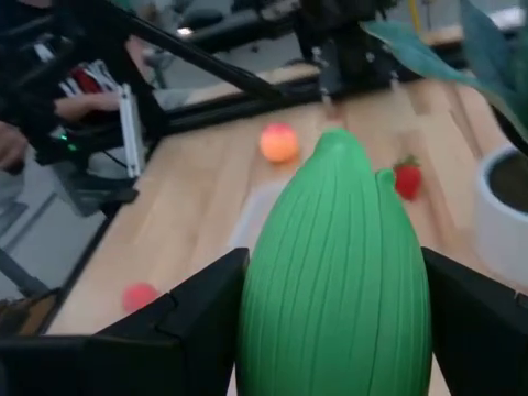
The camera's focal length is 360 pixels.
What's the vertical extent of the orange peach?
1.7 inches

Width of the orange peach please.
1.9 inches

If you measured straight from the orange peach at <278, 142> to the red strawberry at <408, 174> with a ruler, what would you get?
6.9 inches

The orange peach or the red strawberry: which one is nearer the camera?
the red strawberry

